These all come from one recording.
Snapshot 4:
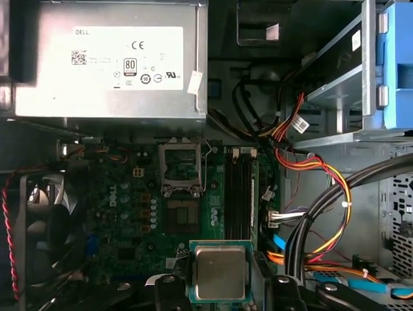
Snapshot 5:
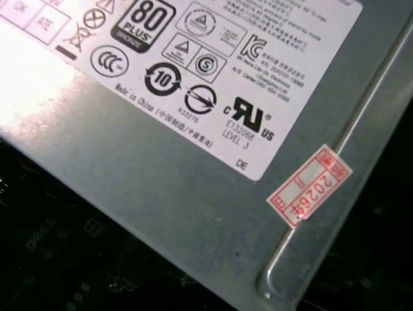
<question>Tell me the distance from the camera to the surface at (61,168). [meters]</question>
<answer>~0.046 m</answer>
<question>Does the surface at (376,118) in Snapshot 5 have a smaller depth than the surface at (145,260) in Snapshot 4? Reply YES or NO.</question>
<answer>YES</answer>
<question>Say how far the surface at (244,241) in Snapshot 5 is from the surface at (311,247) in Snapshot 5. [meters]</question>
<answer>~0.011 m</answer>
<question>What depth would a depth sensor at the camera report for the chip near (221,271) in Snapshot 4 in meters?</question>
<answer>~0.151 m</answer>
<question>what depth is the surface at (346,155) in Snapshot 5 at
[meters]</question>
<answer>~0.046 m</answer>
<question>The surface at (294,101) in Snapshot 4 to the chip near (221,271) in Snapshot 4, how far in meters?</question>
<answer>~0.240 m</answer>
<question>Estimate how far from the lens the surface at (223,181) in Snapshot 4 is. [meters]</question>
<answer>~0.313 m</answer>
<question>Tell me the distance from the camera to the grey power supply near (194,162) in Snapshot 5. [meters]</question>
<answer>~0.046 m</answer>
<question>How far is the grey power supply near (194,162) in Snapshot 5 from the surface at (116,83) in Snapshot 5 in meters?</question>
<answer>~0.021 m</answer>
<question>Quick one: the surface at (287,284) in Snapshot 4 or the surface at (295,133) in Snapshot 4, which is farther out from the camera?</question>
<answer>the surface at (295,133) in Snapshot 4</answer>
